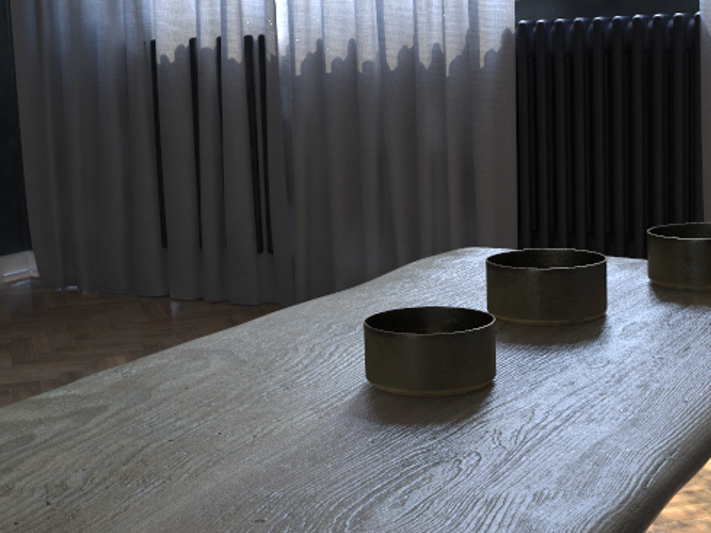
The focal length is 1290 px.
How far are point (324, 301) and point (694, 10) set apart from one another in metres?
2.40

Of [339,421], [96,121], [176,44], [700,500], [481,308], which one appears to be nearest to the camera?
[339,421]

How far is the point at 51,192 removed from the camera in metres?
3.84

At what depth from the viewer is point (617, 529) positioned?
45 centimetres

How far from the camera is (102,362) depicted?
9.76 feet

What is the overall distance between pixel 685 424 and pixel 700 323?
0.19 meters

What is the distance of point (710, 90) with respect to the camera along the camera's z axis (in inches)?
112

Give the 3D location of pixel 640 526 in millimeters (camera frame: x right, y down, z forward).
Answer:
(100, 91, 464)

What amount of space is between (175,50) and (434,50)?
31.6 inches

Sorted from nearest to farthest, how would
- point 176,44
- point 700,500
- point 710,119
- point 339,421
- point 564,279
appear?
point 339,421 < point 564,279 < point 700,500 < point 710,119 < point 176,44

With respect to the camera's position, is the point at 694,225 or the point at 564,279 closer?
the point at 564,279

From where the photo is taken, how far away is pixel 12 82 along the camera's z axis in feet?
13.4

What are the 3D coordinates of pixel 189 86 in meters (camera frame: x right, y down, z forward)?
(-0.46, -0.50, 3.57)

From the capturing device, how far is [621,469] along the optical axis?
498mm

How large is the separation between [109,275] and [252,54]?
817 millimetres

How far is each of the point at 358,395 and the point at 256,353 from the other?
0.10 meters

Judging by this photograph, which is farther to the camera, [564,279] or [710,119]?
[710,119]

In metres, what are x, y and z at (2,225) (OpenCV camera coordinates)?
(-1.14, -0.13, 4.09)

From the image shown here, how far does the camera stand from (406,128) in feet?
10.5

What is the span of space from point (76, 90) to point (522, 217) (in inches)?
56.0

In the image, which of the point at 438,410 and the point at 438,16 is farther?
the point at 438,16

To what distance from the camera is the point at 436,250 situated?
10.6 ft

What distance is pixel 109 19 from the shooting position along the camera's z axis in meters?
3.64
